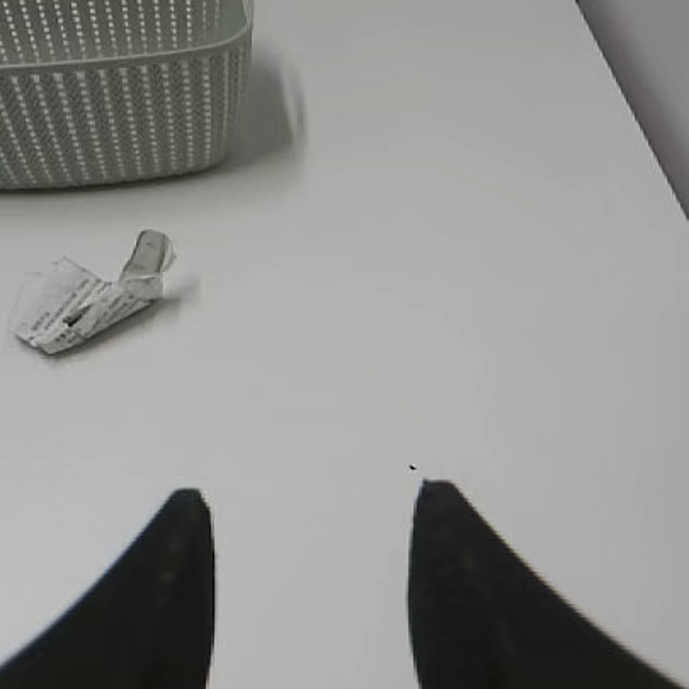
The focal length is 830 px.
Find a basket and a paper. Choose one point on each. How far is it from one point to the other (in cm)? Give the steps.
Basket: pixel (65, 87), depth: about 44.5 cm
Paper: pixel (92, 298), depth: about 43.0 cm
Difference in the image plane: about 11.4 cm
Depth difference = 44.5 - 43.0 = 1.5 cm
Total distance = sqrt(difference in the image plane^2 + depth difference^2) = sqrt(11.4^2 + 1.5^2) = 11.5 cm
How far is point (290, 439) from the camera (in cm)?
39.9
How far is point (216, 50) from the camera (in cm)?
45.1
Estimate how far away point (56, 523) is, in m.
0.371
